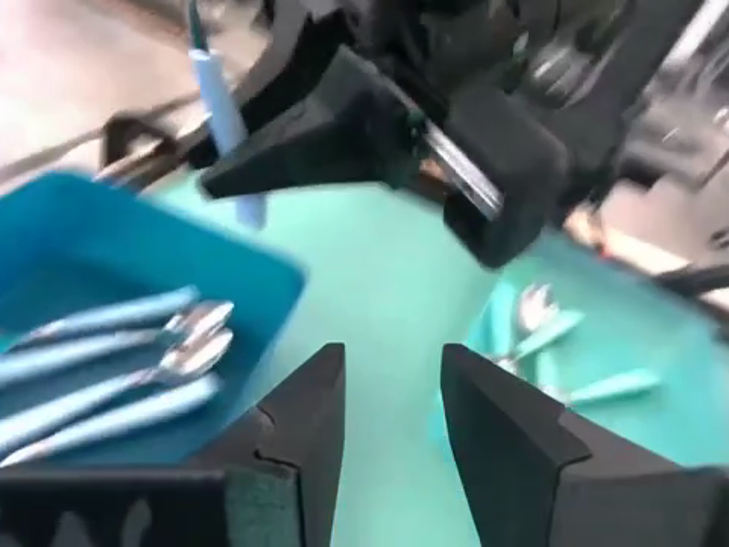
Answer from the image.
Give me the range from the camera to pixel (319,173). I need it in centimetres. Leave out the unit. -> 18.9
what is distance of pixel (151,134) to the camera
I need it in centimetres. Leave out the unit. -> 46.3
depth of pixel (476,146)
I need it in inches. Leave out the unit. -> 6.2
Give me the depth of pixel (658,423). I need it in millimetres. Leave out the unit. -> 425
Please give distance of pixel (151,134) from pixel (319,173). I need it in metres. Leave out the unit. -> 0.344
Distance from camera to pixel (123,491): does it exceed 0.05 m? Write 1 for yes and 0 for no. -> 0
